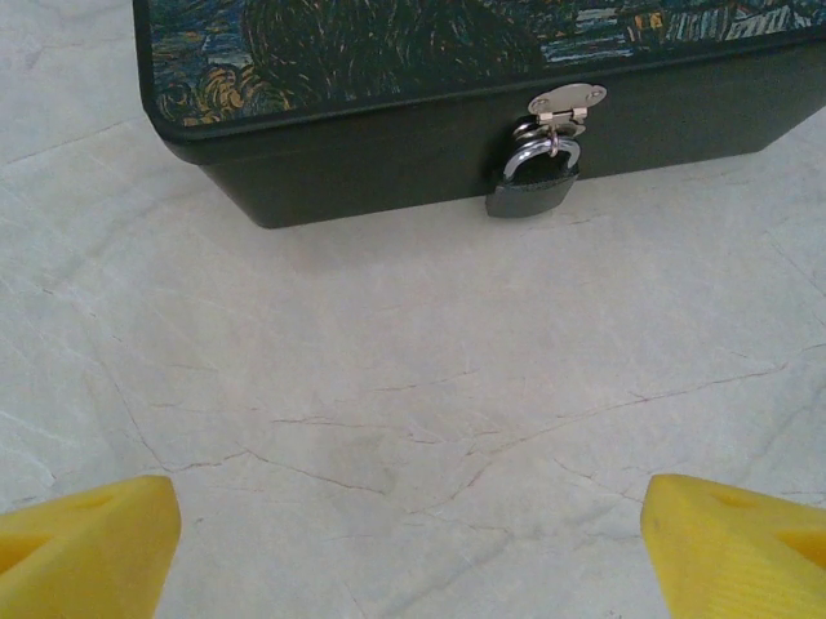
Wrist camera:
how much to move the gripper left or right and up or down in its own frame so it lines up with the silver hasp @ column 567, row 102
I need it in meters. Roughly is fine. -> It's 0.05 meters to the right and 0.06 meters up in the gripper's frame.
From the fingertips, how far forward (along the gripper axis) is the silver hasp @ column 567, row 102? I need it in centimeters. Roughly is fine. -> Roughly 9 centimeters ahead of the tips.
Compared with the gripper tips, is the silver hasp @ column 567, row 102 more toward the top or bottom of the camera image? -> The silver hasp @ column 567, row 102 is closer to the top edge than the gripper tips.
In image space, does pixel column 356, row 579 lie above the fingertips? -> No.
